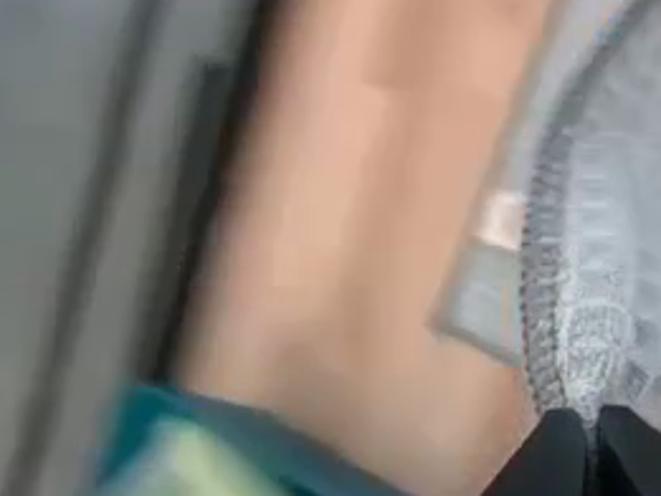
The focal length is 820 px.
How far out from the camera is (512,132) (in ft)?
1.229

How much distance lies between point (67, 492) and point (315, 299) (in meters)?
1.642

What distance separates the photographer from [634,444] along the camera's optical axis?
0.086 m

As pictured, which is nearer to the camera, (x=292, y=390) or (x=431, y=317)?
(x=431, y=317)

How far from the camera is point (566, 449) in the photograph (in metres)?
0.086

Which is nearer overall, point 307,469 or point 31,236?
point 307,469

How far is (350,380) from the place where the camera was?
0.406 m

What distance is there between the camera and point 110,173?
200.4 cm

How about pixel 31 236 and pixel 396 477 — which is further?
pixel 31 236

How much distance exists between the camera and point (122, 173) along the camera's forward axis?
197.1 cm

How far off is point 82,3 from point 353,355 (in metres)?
2.013

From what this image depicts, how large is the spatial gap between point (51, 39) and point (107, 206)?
1.783 feet

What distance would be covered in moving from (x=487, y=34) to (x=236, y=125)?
0.156 meters

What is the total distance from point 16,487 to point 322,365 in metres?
1.797

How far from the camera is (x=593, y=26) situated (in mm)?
358

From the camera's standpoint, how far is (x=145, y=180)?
191.5 centimetres

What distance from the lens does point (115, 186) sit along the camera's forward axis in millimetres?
1981

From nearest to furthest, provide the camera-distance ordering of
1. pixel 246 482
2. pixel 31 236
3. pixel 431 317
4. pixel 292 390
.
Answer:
pixel 246 482 → pixel 431 317 → pixel 292 390 → pixel 31 236

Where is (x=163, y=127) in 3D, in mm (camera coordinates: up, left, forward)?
(257, 345, 1915)

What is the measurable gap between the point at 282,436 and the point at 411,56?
0.653 ft

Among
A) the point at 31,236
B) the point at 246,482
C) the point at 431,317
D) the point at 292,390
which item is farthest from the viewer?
the point at 31,236

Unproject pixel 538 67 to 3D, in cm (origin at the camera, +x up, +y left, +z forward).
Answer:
(8.4, -9.6, 37.3)

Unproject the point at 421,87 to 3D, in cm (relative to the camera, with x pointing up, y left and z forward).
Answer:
(8.0, -4.7, 41.4)
